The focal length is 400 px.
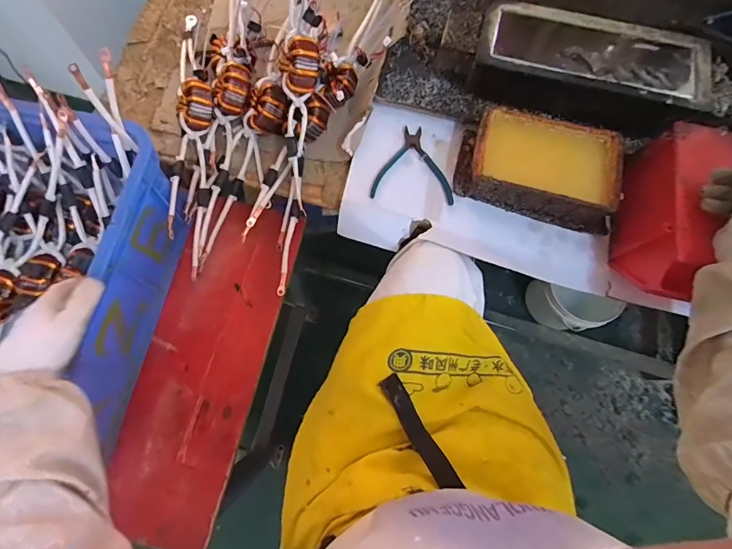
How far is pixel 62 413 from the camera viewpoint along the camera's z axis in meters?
0.34

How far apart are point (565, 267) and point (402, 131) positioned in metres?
0.32

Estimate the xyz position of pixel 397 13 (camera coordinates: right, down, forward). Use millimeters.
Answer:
(52, -455, 670)

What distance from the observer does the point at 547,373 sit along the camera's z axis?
4.501 ft

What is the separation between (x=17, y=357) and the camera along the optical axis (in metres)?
0.34

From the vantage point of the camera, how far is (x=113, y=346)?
1.759ft

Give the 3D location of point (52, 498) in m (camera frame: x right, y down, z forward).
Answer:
(-0.247, 0.176, 0.306)

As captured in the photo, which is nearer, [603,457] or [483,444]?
[483,444]

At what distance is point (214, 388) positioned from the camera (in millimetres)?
595

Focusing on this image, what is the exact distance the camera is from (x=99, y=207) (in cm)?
53.1

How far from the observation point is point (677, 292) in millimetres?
527

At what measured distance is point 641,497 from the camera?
1250mm

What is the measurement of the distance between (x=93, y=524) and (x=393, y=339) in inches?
13.69

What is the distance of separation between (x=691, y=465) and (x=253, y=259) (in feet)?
1.89

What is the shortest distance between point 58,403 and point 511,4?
31.96 inches

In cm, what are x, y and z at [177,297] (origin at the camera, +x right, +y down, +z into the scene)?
(-30.5, 3.7, 62.0)

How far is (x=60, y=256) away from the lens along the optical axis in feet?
1.77

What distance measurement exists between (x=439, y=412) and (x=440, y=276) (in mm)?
177

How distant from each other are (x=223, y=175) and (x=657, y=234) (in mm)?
615

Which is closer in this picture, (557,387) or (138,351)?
(138,351)

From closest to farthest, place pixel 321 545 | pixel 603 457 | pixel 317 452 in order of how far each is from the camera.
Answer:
1. pixel 321 545
2. pixel 317 452
3. pixel 603 457

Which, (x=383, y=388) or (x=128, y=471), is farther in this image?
(x=128, y=471)

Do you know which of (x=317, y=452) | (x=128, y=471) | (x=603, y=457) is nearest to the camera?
(x=317, y=452)
